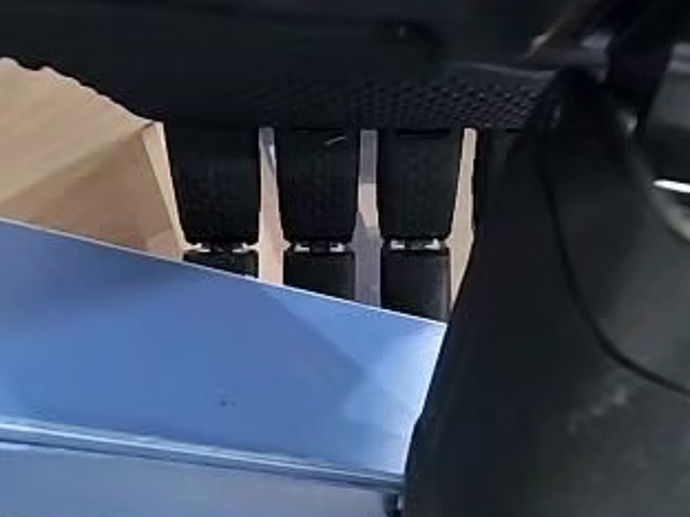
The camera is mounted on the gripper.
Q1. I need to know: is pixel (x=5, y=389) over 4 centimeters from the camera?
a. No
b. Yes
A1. b

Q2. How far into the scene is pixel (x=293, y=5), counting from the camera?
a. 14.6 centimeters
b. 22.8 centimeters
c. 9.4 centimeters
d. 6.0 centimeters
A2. d

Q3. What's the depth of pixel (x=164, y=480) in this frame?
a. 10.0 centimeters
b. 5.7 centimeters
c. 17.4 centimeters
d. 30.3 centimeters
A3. a

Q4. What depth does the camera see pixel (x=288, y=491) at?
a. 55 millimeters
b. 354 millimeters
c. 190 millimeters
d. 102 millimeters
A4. d

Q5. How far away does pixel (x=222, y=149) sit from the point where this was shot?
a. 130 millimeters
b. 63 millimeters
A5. a

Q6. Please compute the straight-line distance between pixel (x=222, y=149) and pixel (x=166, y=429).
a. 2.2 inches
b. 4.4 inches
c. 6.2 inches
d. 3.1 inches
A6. a

